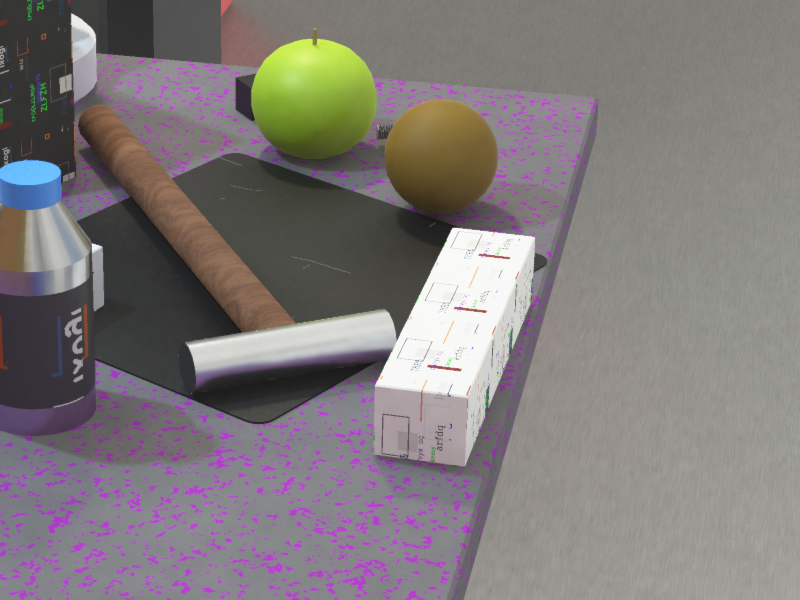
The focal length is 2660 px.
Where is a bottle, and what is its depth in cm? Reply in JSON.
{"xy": [43, 306], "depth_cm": 128.3}
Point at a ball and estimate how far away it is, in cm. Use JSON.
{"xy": [441, 156], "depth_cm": 152.2}
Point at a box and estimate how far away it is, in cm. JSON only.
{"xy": [454, 348], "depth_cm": 132.2}
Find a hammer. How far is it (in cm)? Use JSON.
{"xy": [231, 283], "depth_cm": 141.8}
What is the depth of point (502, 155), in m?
1.647
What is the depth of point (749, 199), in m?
3.546
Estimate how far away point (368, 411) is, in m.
1.345
